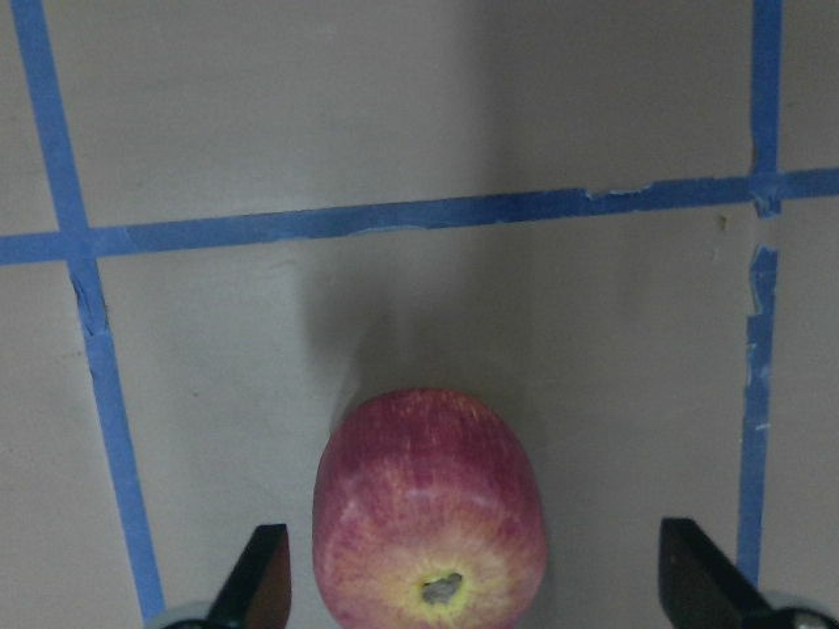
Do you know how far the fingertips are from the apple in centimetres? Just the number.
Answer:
1.2
